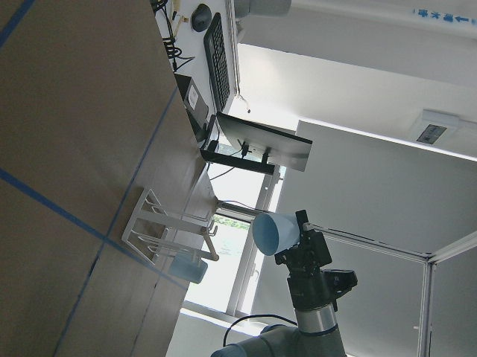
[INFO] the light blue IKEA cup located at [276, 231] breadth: 3.6 in
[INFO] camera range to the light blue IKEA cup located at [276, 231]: 26.4 in
